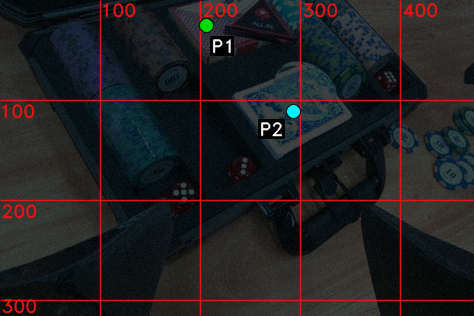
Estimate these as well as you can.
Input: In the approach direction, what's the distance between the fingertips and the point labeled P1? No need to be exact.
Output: About 0.21 m, forward only.
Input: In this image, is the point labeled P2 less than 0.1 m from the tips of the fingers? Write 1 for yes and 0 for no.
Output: 0
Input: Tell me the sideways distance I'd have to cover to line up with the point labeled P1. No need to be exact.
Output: Just about 0.06 m left.
